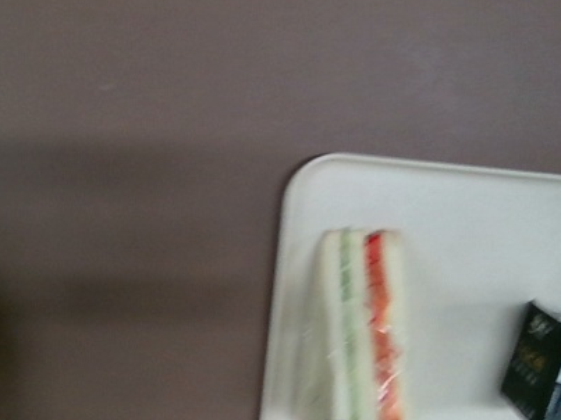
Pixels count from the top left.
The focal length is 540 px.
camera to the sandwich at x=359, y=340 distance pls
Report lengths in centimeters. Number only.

32.3

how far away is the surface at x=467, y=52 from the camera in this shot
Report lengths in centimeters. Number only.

35.8

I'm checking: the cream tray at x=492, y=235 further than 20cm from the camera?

Yep.

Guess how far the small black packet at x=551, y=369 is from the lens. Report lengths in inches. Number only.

13.9

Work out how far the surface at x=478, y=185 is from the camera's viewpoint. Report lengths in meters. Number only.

0.374

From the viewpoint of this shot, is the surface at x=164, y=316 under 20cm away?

Nope.

